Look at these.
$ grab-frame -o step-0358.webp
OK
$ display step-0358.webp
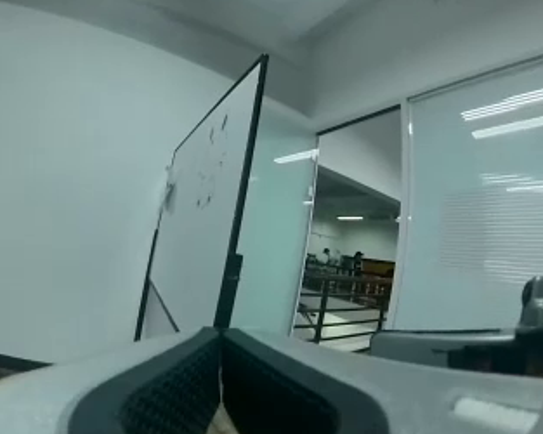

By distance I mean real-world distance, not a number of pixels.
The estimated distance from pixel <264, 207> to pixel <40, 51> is 211.1 cm.
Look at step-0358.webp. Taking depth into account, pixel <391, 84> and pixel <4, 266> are 316.9 cm apart.
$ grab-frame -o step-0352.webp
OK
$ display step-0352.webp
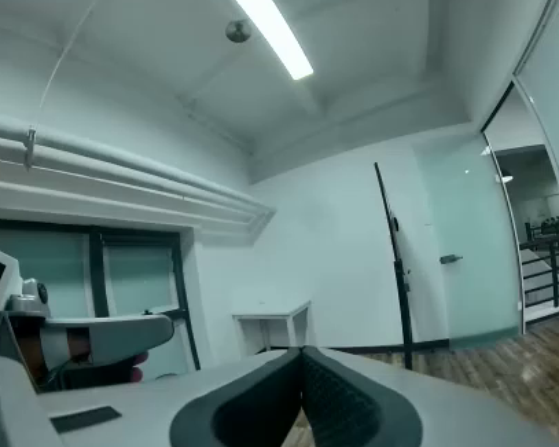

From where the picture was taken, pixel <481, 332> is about 145.4 cm away.
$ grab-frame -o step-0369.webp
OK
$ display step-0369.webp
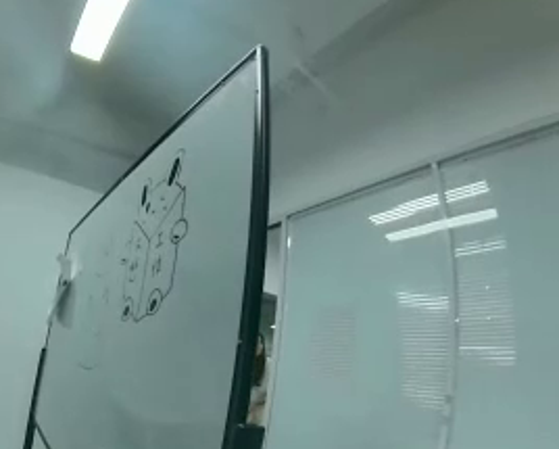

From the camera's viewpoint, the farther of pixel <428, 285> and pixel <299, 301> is pixel <299, 301>.
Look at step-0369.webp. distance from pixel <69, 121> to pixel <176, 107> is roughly 103.6 cm
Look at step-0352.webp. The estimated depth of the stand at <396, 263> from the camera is 99.1 cm.
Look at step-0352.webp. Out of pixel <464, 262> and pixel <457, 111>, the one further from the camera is pixel <457, 111>.
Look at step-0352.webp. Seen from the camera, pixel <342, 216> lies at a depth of 247.2 cm.
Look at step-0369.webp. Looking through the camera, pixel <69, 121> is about 256.5 cm away.
